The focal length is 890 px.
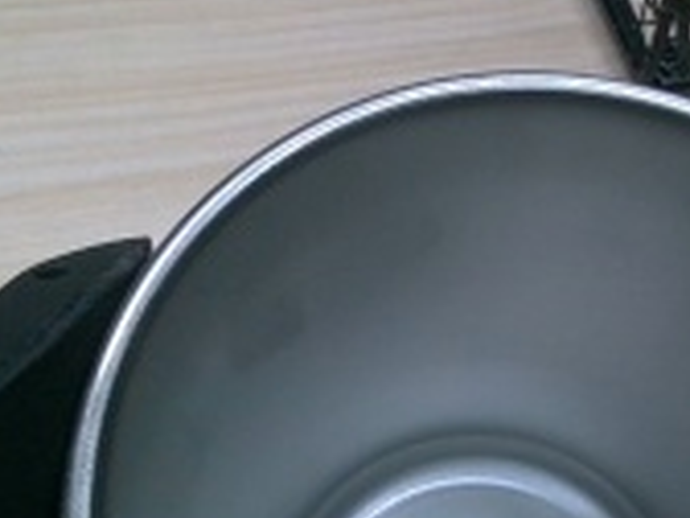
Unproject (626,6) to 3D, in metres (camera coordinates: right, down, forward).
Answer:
(0.078, -0.070, 0.237)

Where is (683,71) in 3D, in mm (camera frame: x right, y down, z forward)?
(90, -50, 225)

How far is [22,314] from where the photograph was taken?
0.267 ft

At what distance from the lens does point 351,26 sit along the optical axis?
248 millimetres

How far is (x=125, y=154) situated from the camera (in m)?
0.226

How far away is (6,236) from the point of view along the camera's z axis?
0.214m

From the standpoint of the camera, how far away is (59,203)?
0.219m

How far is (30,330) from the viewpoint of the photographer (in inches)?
3.09

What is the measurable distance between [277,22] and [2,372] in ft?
0.629

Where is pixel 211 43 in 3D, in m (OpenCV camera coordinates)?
(-0.035, -0.058, 0.247)

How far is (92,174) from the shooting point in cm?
22.3

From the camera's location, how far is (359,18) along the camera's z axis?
25.0 centimetres

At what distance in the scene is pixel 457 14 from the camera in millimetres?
249
